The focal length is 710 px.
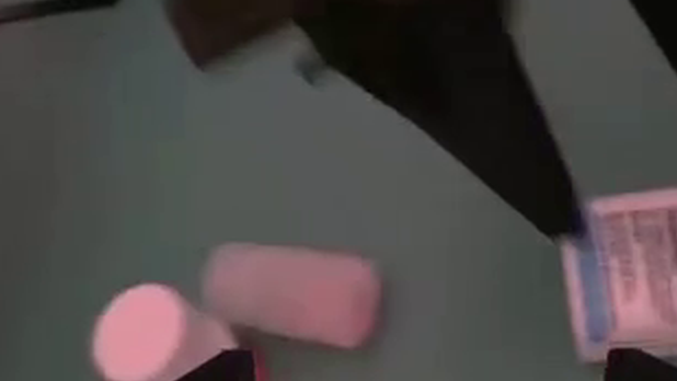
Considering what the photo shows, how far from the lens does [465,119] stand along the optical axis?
0.166 m

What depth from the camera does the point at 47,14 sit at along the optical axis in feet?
1.422

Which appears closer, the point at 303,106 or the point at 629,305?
the point at 629,305

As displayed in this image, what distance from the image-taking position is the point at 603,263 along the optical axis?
214mm

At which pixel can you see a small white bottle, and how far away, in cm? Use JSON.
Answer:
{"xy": [152, 336], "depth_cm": 21.8}

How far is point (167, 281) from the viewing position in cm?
31.2

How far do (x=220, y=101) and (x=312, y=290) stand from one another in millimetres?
138

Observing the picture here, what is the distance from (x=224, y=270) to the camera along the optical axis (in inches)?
10.55

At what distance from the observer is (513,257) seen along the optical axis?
265 mm

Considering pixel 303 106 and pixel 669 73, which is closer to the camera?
pixel 669 73

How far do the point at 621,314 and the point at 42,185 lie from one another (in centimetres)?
28.7

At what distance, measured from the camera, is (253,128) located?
338 millimetres

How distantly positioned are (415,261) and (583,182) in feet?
0.235

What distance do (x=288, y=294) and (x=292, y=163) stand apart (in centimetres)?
8.3

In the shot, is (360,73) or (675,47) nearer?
(360,73)

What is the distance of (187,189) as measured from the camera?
33.4 cm

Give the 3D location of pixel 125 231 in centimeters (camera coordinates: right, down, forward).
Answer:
(-9.9, 2.0, 33.4)

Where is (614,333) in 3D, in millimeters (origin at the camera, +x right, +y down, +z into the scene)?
(84, 44, 208)
